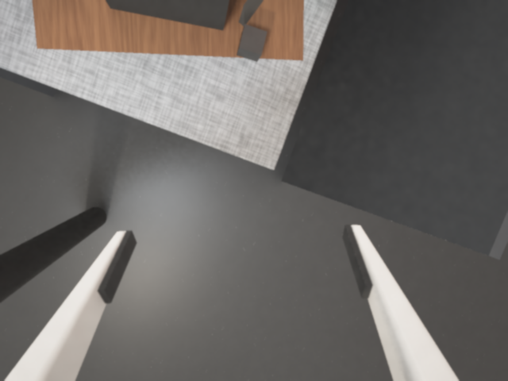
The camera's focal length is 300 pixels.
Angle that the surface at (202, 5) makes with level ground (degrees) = 90 deg
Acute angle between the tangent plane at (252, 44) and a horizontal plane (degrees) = 0 deg
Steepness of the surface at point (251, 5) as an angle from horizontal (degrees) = 79 deg
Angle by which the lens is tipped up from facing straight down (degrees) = 13 deg
